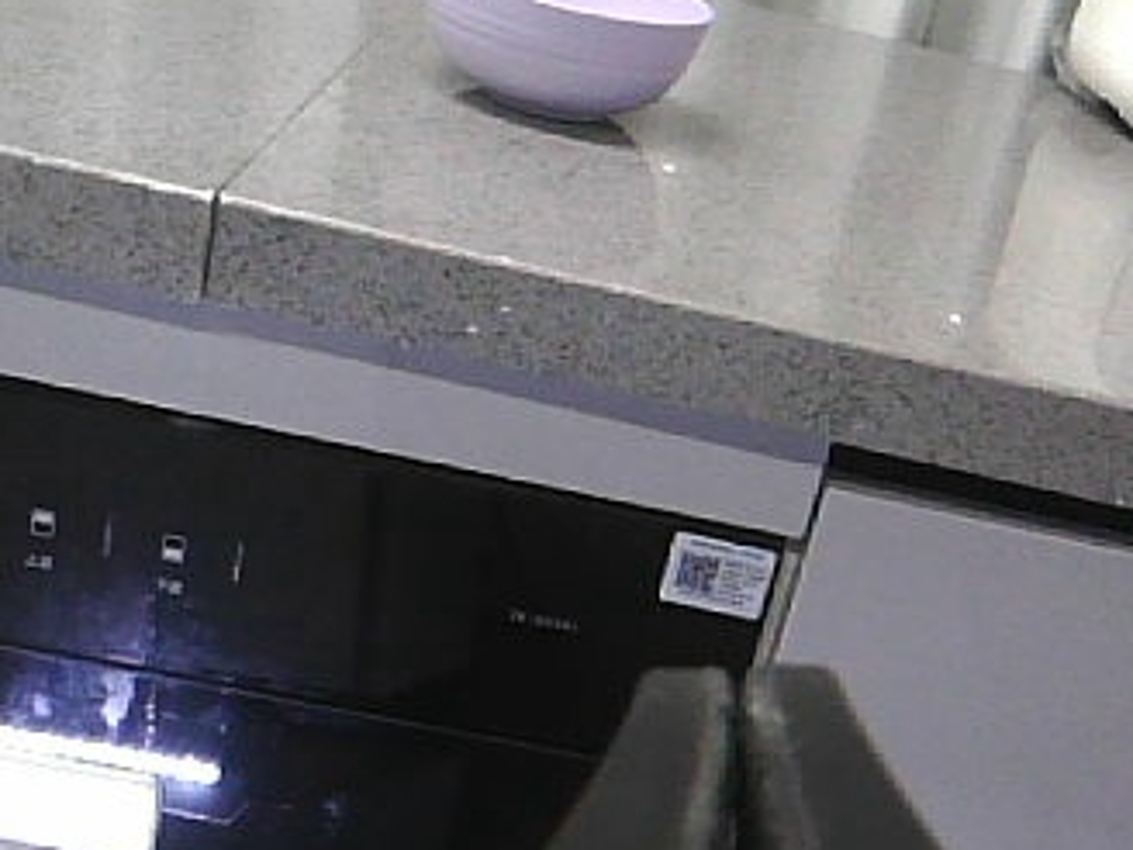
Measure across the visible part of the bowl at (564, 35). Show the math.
Actual size ~ 11.7 cm
Edge pixels: (427, 1), (685, 66)
Apparent size = sqrt((685 - 427)**2 + (66 - 1)**2) = 266 px
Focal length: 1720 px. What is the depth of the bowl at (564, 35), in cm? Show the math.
Distance from the camera = focal length * actual size / apparent size = 1720 * 11.7 / 266 = 75.7 cm
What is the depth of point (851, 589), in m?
0.665
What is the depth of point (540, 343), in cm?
60.8
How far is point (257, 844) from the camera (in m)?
0.708
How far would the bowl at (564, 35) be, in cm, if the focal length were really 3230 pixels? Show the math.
Distance from the camera = focal length * actual size / apparent size = 3230 * 11.7 / 266 = 142.1 cm
